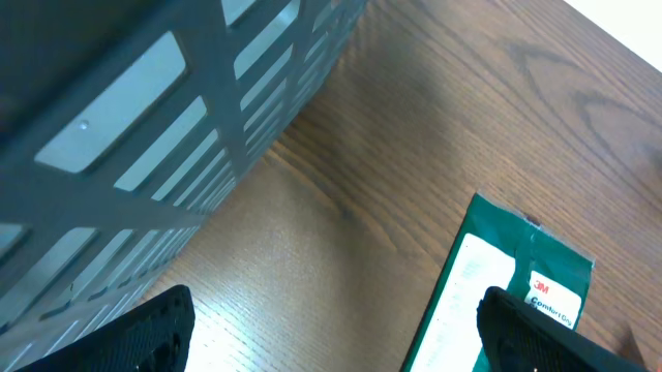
depth from camera for the spot at pixel (320, 228)
Roughly is fine.
Approximately 0.29 m.
Which is farther away in this picture, the spot at pixel (156, 308) or the spot at pixel (527, 237)?
the spot at pixel (527, 237)
From the spot at pixel (527, 237), how far is the spot at pixel (156, 308)? Roughly is fine.
Estimated: 0.33 m.
Give the 3D distance separating the spot at pixel (250, 349) and the spot at pixel (320, 228). Roughly is fine.
I'd say 0.11 m.
camera to the spot at pixel (199, 284) distance pls
Roughly is fine.
Roughly 0.26 m.
what's the real distance the spot at pixel (457, 142) to the spot at pixel (199, 284)
Roughly is fine.
Somewhere around 0.26 m.
Compare the depth of the spot at pixel (575, 70) and the spot at pixel (250, 349). Which is farther?
The spot at pixel (575, 70) is further.
